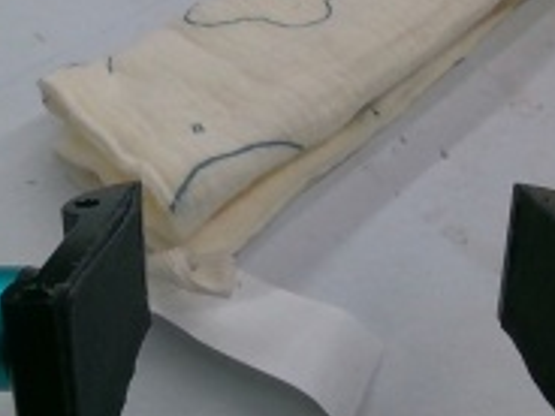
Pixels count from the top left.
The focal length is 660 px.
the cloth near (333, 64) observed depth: 19.2 cm.
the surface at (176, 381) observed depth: 16.1 cm.
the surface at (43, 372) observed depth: 7.1 cm.
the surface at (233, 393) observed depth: 16.1 cm.
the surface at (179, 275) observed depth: 15.6 cm.
